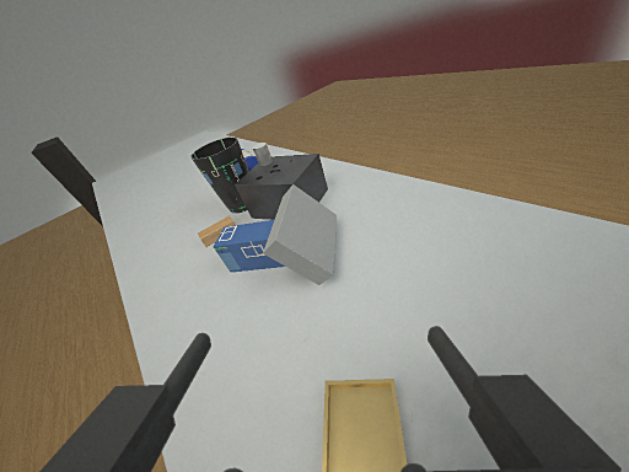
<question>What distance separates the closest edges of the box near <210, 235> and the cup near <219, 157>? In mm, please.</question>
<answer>roughly 36 millimetres</answer>
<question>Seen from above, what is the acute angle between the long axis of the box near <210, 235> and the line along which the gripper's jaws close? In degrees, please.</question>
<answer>roughly 33 deg</answer>
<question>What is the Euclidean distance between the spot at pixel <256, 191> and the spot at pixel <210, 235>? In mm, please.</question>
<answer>roughly 121 millimetres</answer>
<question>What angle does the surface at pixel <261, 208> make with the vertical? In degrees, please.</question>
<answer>roughly 0 deg</answer>
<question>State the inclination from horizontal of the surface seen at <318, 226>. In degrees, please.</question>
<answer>roughly 52 deg</answer>
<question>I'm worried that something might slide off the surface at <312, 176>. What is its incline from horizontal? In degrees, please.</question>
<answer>roughly 90 deg</answer>
